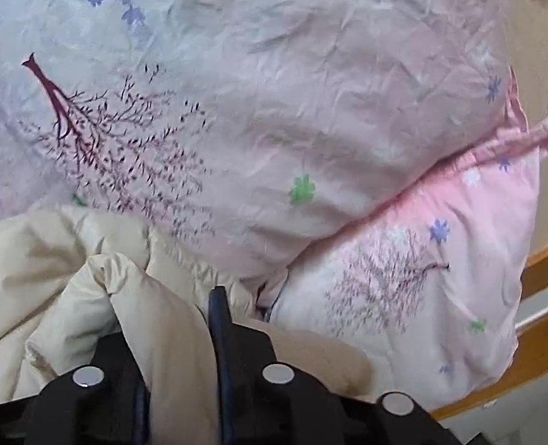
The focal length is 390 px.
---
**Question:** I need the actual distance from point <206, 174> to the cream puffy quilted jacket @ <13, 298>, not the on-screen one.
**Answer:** 0.122 meters.

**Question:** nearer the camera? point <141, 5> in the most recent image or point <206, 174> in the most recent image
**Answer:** Point <141, 5> in the most recent image.

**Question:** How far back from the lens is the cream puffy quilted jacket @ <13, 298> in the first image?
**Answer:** 0.106 meters.

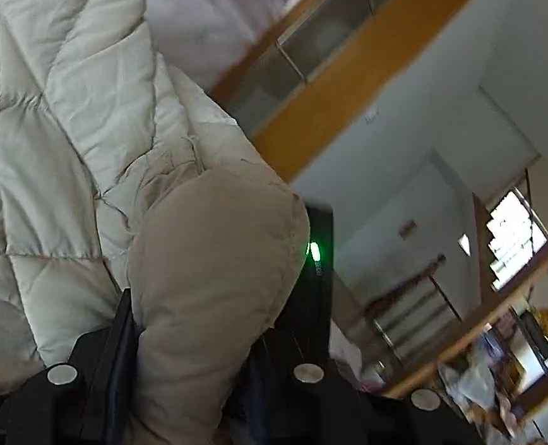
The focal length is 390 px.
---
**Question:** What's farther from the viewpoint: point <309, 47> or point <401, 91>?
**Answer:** Point <401, 91>.

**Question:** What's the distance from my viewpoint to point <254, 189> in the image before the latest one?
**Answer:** 0.228 meters.

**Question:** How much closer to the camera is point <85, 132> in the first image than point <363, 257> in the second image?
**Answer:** 3.898 meters.

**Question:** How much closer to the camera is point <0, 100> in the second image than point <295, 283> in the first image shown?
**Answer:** 0.251 meters.

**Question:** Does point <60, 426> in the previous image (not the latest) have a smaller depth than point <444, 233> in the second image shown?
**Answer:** Yes.

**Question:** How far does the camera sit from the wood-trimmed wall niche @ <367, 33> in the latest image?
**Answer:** 1.647 meters.

